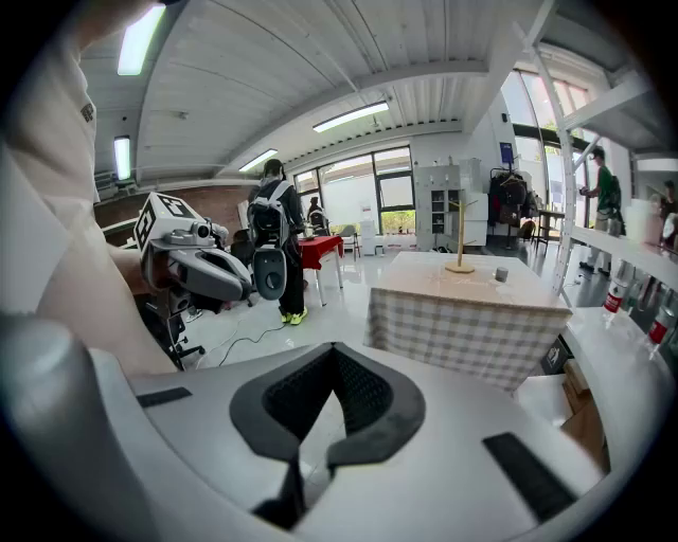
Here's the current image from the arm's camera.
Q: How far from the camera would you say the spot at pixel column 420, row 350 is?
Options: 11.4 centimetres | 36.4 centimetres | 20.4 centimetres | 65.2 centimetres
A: 65.2 centimetres
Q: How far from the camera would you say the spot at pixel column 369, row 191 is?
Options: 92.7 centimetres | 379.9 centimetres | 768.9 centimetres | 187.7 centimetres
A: 379.9 centimetres
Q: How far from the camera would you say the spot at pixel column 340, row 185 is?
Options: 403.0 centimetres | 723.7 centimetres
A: 403.0 centimetres
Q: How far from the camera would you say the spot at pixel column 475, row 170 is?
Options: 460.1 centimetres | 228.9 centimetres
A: 228.9 centimetres
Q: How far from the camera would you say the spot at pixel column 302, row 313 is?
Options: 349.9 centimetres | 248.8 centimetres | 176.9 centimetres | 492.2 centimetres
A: 176.9 centimetres
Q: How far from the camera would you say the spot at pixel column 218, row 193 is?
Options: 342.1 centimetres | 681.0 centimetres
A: 342.1 centimetres
